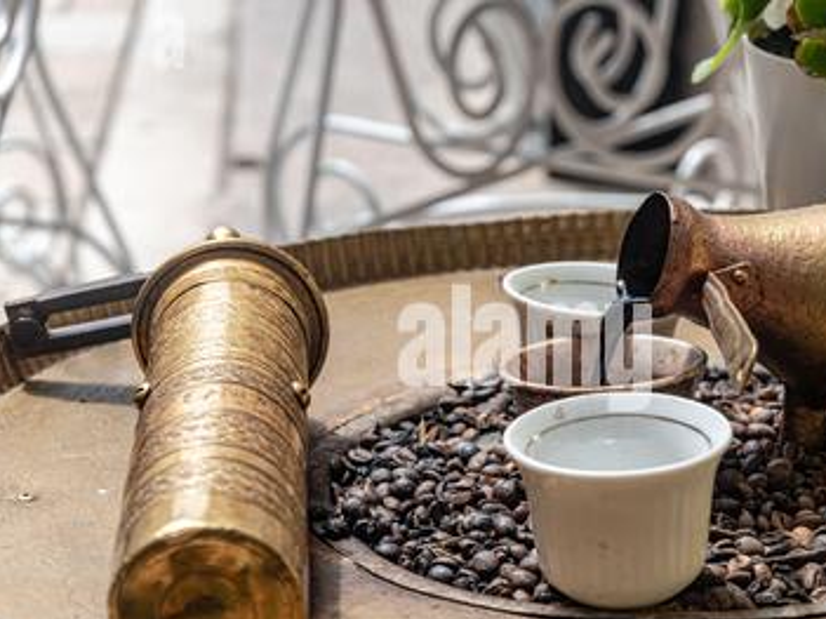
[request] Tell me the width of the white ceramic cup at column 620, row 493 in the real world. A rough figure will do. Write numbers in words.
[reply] six centimetres
